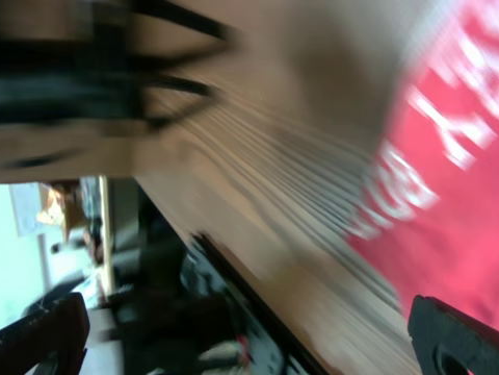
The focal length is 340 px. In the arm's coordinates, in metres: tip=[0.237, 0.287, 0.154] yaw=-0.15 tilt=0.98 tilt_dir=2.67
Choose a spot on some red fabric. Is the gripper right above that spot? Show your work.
Red fabric: pixel (472, 228)
Going straight down, the gripper lands at: (495, 223)
Offset right in the picture ≈ -0.012 m
Offset up in the picture ≈ -0.006 m
Picture right, in the arm's axes = (cos(yaw), sin(yaw)) = (cos(-0.15), sin(-0.15)) = (0.989, -0.149)
Picture up, in the arm's axes = (-sin(yaw), cos(yaw)) = (0.149, 0.989)
Move = offset right × picture right + offset up × picture up = -0.012 × (0.989, -0.149) + (-0.006) × (0.149, 0.989) = (-0.013, -0.004) m
New position = tip + move = (0.237, 0.287) + (-0.013, -0.004) = (0.224, 0.283) m
Distance to move = √((-0.013)² + (-0.004)²) = 0.014 m
Lined up (within 0.02 m)? 0.014 < 0.02, so yes
